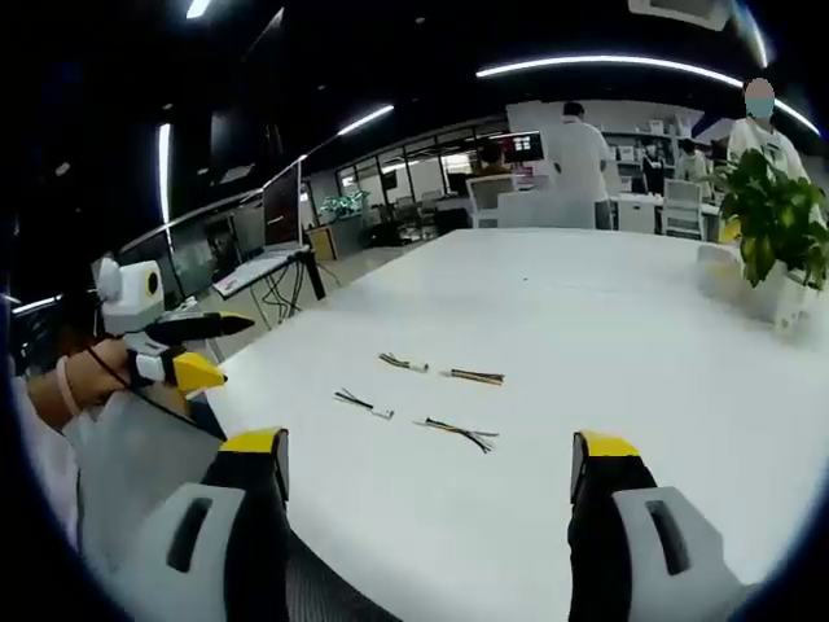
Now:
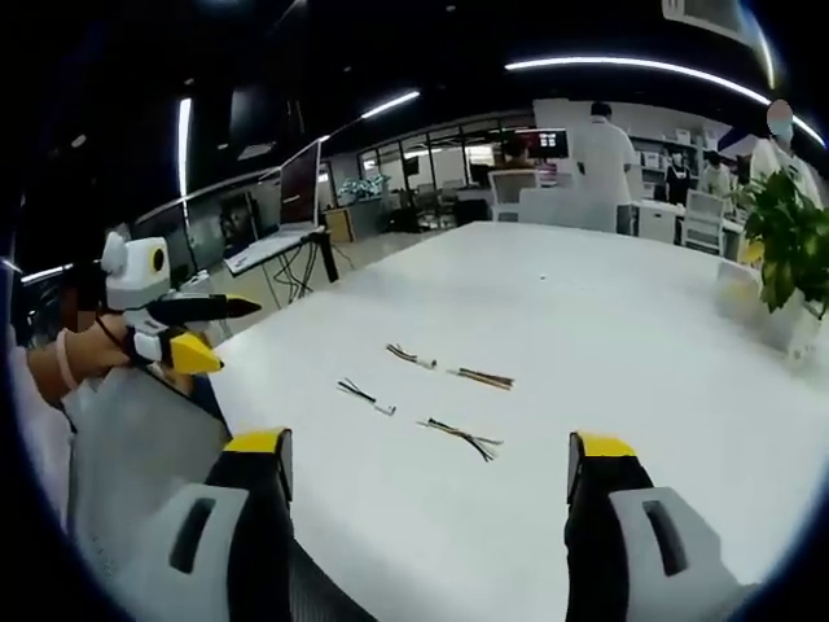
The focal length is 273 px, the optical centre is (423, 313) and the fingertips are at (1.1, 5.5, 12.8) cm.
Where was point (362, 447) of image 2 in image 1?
[362, 451]
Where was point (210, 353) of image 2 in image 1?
[214, 368]
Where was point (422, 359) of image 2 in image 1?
[415, 364]
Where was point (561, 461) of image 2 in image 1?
[564, 460]
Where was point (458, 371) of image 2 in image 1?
[450, 372]
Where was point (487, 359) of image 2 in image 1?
[477, 359]
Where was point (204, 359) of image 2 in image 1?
[207, 375]
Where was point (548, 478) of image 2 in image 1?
[547, 466]
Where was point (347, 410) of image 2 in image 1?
[345, 417]
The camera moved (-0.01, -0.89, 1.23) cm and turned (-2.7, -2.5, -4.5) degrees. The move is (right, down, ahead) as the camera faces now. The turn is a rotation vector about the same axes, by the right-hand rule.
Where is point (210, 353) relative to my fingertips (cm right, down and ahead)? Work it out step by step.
Match in image 1: (214, 368)
Lens distortion: too large to triangulate
Estimated depth ≈ 16.4 cm
Right of the camera ≈ -16.6 cm
Down from the camera ≈ 3.1 cm
From the fingertips = (right, down, depth) - fingertips = (-16.6, 3.1, 16.4) - (1.1, 5.5, 12.8) = (-17.7, -2.4, 3.6) cm
Would closing now pinch that exact spot? no
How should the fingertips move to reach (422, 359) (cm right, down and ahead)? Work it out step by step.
Match in image 1: (415, 364)
Lens distortion: small
With the camera's turn undone = (415, 364) rotated by (2.7, 2.5, 4.5) degrees = (423, 350)
Shift in y = 350 - 359 = -9 px, too small to triangulate
Estimated depth ≈ 36.1 cm
Right of the camera = (x - centre x) * depth / focal length = (422 - 423) * 36.1 / 273 = -0.1 cm
Down from the camera = (y - centre y) * depth / focal length = (359 - 313) * 36.1 / 273 = 6.1 cm
From the fingertips = (right, down, depth) - fingertips = (-0.1, 6.1, 36.1) - (1.1, 5.5, 12.8) = (-1.2, 0.6, 23.3) cm
Would closing now pinch that exact spot? no
